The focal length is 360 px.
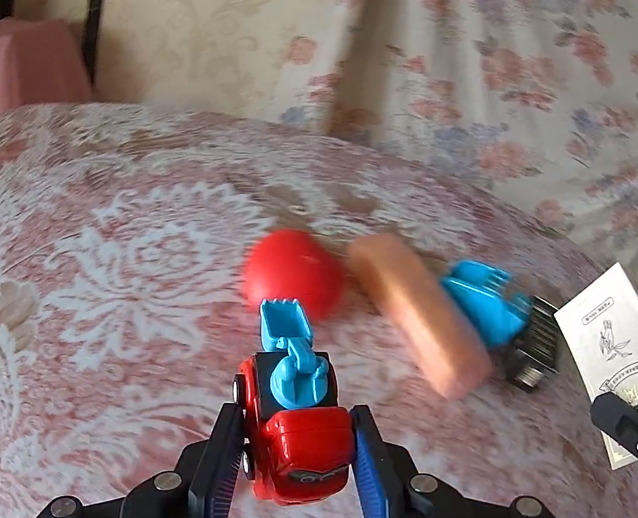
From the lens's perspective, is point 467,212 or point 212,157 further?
point 467,212

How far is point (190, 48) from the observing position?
25.68 inches

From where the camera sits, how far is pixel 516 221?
0.542 metres

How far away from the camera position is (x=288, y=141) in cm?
45.5

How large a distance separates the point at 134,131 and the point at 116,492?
385 mm

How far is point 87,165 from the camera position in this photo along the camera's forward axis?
302 millimetres

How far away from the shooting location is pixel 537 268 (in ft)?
1.439

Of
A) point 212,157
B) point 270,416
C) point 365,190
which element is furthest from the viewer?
point 365,190

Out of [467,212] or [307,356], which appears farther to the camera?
[467,212]

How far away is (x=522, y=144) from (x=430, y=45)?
0.310 metres

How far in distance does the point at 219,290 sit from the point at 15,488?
183 millimetres

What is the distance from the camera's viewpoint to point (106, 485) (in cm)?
12.6

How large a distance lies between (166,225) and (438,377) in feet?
0.769

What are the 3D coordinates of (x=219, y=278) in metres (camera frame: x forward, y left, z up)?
(0.248, 0.070, -0.013)

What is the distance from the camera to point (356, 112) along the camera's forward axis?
0.693 m

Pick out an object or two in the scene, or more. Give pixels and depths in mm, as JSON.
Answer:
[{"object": "red toy excavator", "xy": [293, 415], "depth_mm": 94}, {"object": "orange container", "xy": [416, 316], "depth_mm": 242}, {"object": "blue toy", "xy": [483, 301], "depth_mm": 267}]

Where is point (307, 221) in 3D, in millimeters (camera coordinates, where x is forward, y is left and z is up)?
(331, 10, 34)

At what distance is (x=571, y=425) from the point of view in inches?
9.56
